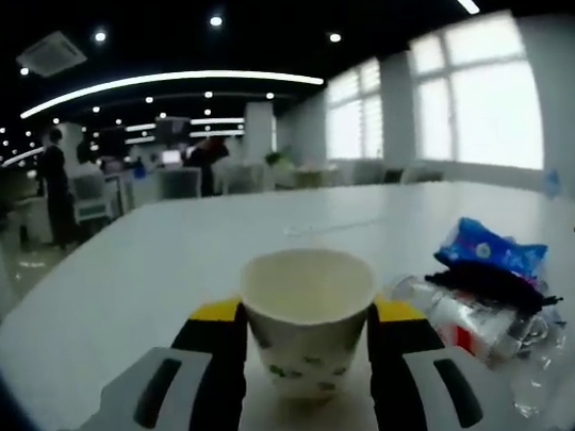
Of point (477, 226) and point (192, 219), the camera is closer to point (477, 226).
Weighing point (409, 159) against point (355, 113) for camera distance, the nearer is point (409, 159).
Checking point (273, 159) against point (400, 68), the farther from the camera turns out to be point (273, 159).
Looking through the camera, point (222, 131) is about 18.1ft away.
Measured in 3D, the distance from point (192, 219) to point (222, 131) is 18.5ft.
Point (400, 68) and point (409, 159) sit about 4.5ft from each other.
